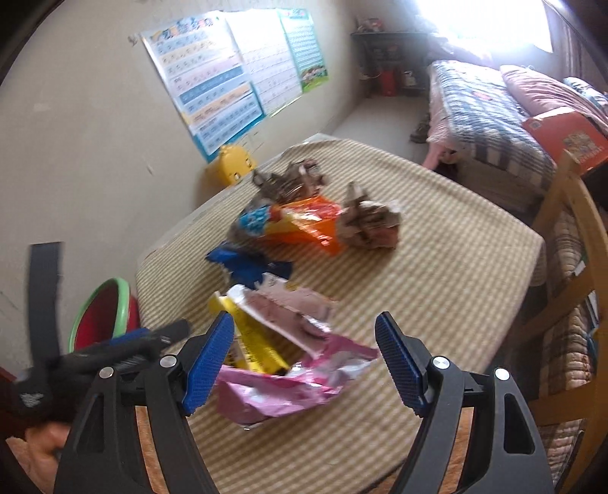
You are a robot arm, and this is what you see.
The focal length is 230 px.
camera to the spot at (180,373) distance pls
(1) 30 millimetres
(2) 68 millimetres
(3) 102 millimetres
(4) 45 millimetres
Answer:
2
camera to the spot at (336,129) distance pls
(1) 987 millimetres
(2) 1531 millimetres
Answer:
2
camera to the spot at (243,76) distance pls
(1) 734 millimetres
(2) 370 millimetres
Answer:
1
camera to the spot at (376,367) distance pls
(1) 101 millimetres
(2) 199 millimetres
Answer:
2
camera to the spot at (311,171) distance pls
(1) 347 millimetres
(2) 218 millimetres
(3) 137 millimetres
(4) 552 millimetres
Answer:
1
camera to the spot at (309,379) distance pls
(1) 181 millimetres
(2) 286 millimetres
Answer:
1
